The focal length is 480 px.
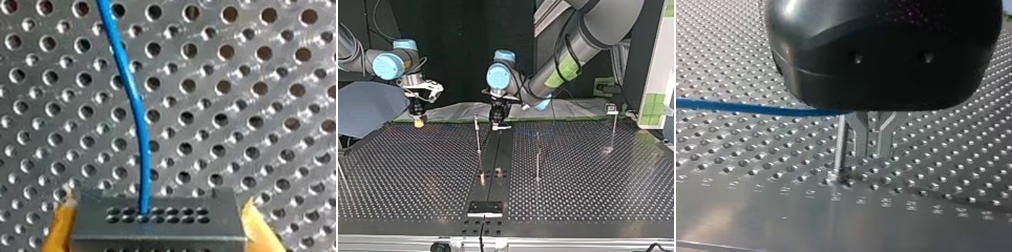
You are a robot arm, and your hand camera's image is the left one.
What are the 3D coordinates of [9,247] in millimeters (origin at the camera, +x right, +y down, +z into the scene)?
(-112, 86, 337)

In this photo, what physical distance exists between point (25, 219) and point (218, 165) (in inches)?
5.41

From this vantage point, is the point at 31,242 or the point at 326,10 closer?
the point at 326,10

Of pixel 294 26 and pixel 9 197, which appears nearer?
pixel 294 26

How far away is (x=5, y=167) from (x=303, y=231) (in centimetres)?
19.5

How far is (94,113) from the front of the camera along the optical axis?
0.29 m

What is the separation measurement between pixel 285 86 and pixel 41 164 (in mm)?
157

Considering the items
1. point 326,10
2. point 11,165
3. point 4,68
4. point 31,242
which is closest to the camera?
point 326,10

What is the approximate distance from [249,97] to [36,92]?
0.13 m

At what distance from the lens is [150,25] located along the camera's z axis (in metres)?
0.27

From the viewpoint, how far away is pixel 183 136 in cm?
29.1

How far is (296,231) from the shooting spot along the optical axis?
0.31 meters

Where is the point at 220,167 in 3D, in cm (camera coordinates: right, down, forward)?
(3.2, 2.5, 29.6)

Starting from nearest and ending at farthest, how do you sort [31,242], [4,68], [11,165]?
[4,68], [11,165], [31,242]

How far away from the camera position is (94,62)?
0.28m

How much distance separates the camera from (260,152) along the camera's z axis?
0.953 ft

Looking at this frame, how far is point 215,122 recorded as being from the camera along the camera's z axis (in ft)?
0.95

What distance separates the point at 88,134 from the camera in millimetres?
296

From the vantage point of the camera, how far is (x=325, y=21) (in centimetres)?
25.8

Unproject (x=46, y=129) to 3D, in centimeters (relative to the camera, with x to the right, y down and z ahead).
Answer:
(-7.5, 0.2, 29.8)

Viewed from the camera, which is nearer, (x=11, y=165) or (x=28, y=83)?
(x=28, y=83)

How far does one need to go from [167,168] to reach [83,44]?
0.295ft
